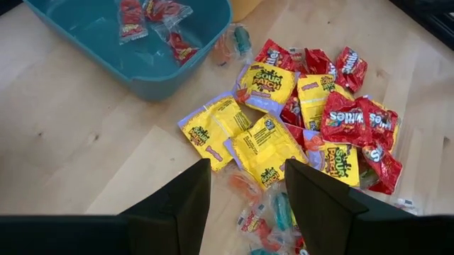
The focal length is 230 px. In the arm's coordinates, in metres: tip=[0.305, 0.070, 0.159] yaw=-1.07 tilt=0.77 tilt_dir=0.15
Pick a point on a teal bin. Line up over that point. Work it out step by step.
Teal bin: pixel (139, 61)
Going straight down, the gripper lands at: (191, 197)
Offset right in the image ≈ -0.075 m
Offset up in the image ≈ 0.159 m
Image right, in the arm's axes = (cos(yaw), sin(yaw)) = (cos(-1.07), sin(-1.07)) = (0.480, -0.877)
Image up, in the arm's axes = (-sin(yaw), cos(yaw)) = (0.877, 0.480)
Move = offset right * image right + offset up * image up = -0.075 * (0.480, -0.877) + 0.159 * (0.877, 0.480) = (0.103, 0.142) m
New position = tip + move = (0.305, 0.070) + (0.103, 0.142) = (0.408, 0.212) m
Distance to move = sqrt(0.103^2 + 0.142^2) = 0.175 m
Lined up before the move (within 0.02 m)? 0.175 >= 0.02, so no
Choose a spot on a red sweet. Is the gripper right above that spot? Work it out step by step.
Red sweet: pixel (291, 113)
Going straight down, the gripper lands at: (191, 197)
Offset right in the image ≈ 0.119 m
Offset up in the image ≈ 0.107 m
Image right, in the arm's axes = (cos(yaw), sin(yaw)) = (cos(-1.07), sin(-1.07)) = (0.480, -0.877)
Image up, in the arm's axes = (-sin(yaw), cos(yaw)) = (0.877, 0.480)
Move = offset right * image right + offset up * image up = 0.119 * (0.480, -0.877) + 0.107 * (0.877, 0.480) = (0.151, -0.053) m
New position = tip + move = (0.305, 0.070) + (0.151, -0.053) = (0.456, 0.017) m
Distance to move = sqrt(0.151^2 + (-0.053)^2) = 0.160 m
Lined up (within 0.02 m)? 0.160 >= 0.02, so no
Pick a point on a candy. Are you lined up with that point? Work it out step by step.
Candy: pixel (218, 121)
Going straight down, the gripper lands at: (191, 197)
Offset right in the image ≈ 0.024 m
Offset up in the image ≈ 0.087 m
Image right, in the arm's axes = (cos(yaw), sin(yaw)) = (cos(-1.07), sin(-1.07)) = (0.480, -0.877)
Image up, in the arm's axes = (-sin(yaw), cos(yaw)) = (0.877, 0.480)
Move = offset right * image right + offset up * image up = 0.024 * (0.480, -0.877) + 0.087 * (0.877, 0.480) = (0.088, 0.021) m
New position = tip + move = (0.305, 0.070) + (0.088, 0.021) = (0.393, 0.091) m
Distance to move = sqrt(0.088^2 + 0.021^2) = 0.090 m
Lined up (within 0.02 m)? 0.090 >= 0.02, so no
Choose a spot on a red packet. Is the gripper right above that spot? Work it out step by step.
Red packet: pixel (350, 64)
Going straight down, the gripper lands at: (191, 197)
Offset right in the image ≈ 0.242 m
Offset up in the image ≈ 0.212 m
Image right, in the arm's axes = (cos(yaw), sin(yaw)) = (cos(-1.07), sin(-1.07)) = (0.480, -0.877)
Image up, in the arm's axes = (-sin(yaw), cos(yaw)) = (0.877, 0.480)
Move = offset right * image right + offset up * image up = 0.242 * (0.480, -0.877) + 0.212 * (0.877, 0.480) = (0.302, -0.110) m
New position = tip + move = (0.305, 0.070) + (0.302, -0.110) = (0.607, -0.040) m
Distance to move = sqrt(0.302^2 + (-0.110)^2) = 0.321 m
Lined up (within 0.02 m)? 0.321 >= 0.02, so no
